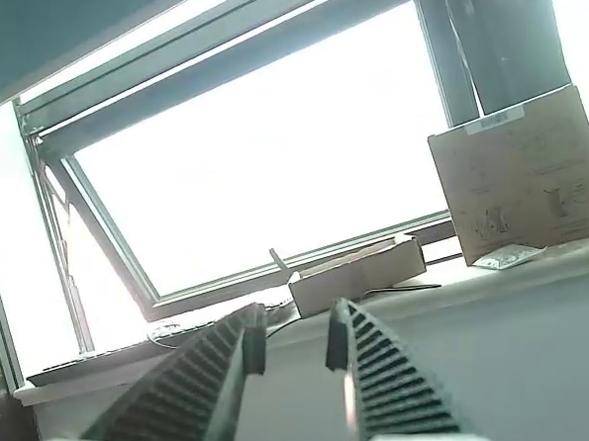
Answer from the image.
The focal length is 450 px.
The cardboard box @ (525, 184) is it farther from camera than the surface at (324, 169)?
No.
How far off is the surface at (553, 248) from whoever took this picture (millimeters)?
560mm.
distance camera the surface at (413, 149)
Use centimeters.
81.0cm.
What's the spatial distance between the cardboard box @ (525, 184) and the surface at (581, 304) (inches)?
6.2in.
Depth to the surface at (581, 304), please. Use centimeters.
52.1cm.
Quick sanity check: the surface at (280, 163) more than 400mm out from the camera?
Yes.
